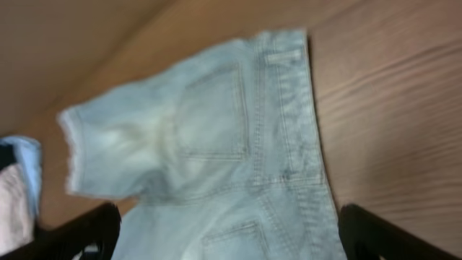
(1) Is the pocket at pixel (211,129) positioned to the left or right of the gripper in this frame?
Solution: left
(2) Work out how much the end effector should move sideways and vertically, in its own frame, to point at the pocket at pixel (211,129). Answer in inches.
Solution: left 1.2 inches, down 3.2 inches
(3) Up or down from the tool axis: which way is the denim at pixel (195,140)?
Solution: down
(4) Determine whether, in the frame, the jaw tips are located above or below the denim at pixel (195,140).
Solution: below
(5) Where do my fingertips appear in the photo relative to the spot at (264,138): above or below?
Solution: below
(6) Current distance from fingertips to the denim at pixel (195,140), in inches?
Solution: 11.5 inches
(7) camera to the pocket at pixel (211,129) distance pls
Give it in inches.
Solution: 14.4 inches
